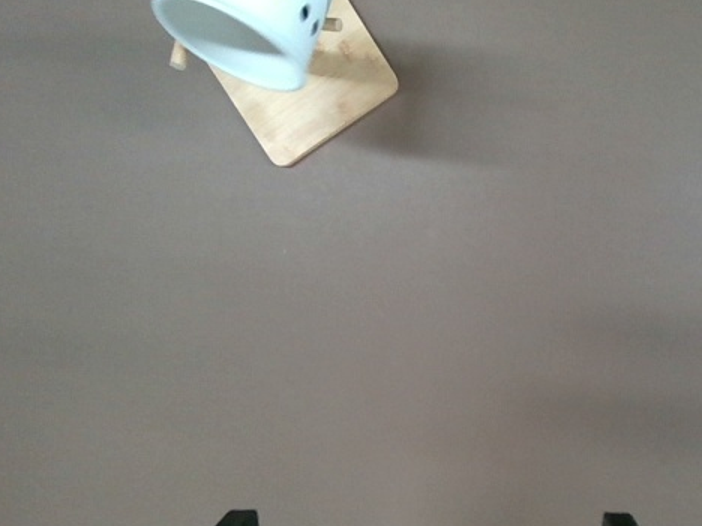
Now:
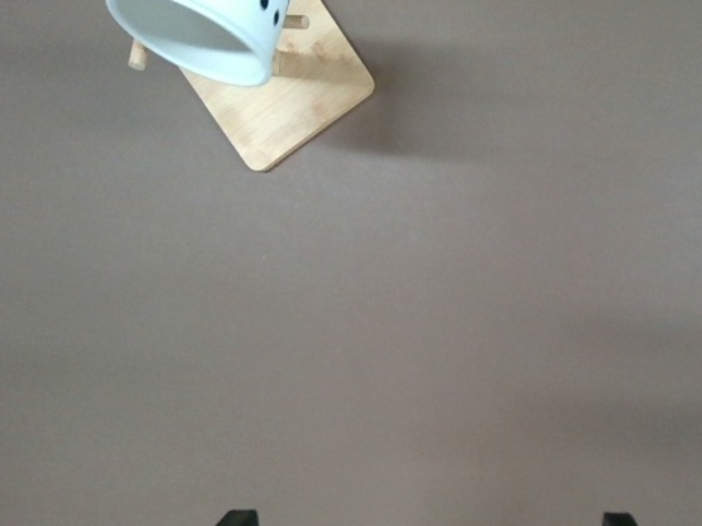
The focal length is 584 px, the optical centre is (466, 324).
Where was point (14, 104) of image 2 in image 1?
[43, 93]
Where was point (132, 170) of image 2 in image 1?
[157, 161]
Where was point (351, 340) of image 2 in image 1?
[368, 335]
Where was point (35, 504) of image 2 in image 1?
[53, 486]
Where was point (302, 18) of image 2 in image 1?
[335, 21]
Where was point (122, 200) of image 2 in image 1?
[146, 190]
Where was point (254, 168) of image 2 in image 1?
[277, 163]
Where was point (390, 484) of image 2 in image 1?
[402, 476]
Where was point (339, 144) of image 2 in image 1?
[362, 142]
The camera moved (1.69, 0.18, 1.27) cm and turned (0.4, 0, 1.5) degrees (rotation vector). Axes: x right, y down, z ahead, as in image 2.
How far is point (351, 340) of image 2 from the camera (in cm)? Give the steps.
Same point in image 1: (368, 335)
Lens distortion: small
Corrected for the turn = (368, 335) rotated by (-0.4, 0, -1.5) degrees = (368, 342)
Shift in x = 368 - 351 = 17 px
Pixels from centre = 368 - 466 = -98 px
Depth = (focal length · move right - pixels from centre · move ahead) / shift = (584 · 1.69 - (-98) · 1.27) / 17 = (986.96 - (-124.46)) / 17 = 1111.42 / 17 = 65.4 cm
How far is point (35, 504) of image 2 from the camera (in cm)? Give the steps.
Same point in image 1: (53, 486)
Lens distortion: small
Corrected for the turn = (53, 486) rotated by (-0.4, 0, -1.5) degrees = (57, 501)
Shift in x = 57 - 35 = 22 px
Pixels from centre = 57 - 466 = -409 px
Depth = (focal length · move right - pixels from centre · move ahead) / shift = (584 · 1.69 - (-409) · 1.27) / 22 = (986.96 - (-519.43)) / 22 = 1506.39 / 22 = 68.5 cm
